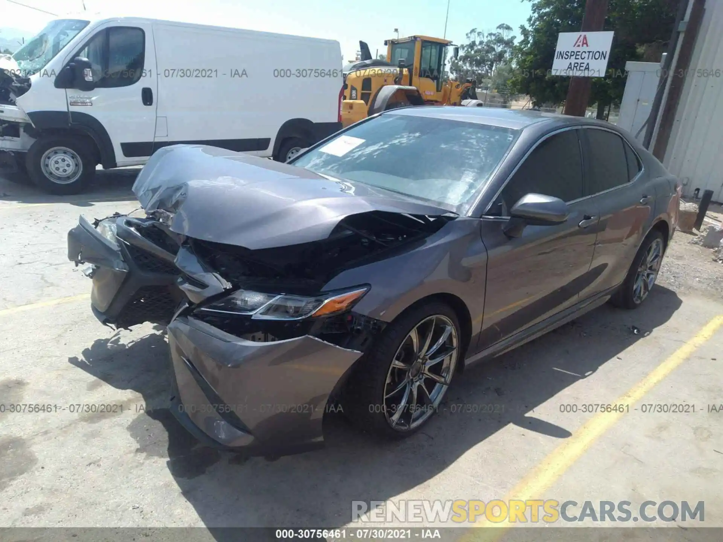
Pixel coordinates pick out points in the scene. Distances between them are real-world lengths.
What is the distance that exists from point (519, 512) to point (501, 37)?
85765 mm

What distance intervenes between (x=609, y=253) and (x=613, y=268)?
265 mm

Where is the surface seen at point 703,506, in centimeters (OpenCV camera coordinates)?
(171, 118, 266)

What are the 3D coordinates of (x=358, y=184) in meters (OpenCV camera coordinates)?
(-0.02, -0.54, 3.35)

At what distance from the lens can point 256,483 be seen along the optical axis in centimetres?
257

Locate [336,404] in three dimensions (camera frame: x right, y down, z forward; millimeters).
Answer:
(-130, 699, 2803)

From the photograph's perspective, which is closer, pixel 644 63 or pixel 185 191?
pixel 185 191

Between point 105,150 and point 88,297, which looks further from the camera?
point 105,150

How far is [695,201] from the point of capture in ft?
32.3

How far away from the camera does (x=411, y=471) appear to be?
2.73 m

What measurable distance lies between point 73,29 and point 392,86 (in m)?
8.98

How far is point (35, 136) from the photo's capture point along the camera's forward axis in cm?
742

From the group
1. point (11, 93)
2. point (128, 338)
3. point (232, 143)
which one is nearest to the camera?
point (128, 338)

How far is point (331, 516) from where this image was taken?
7.95 feet

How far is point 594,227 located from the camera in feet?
12.4

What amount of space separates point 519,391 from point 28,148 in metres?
7.37

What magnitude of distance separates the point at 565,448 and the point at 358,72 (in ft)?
45.8

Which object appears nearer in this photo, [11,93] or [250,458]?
[250,458]

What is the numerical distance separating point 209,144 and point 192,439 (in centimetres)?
700

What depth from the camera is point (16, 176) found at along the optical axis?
845 cm

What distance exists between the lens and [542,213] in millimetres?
2920

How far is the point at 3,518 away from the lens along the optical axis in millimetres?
2268

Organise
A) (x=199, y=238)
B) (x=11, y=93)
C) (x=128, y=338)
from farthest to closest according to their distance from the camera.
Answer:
(x=11, y=93), (x=128, y=338), (x=199, y=238)
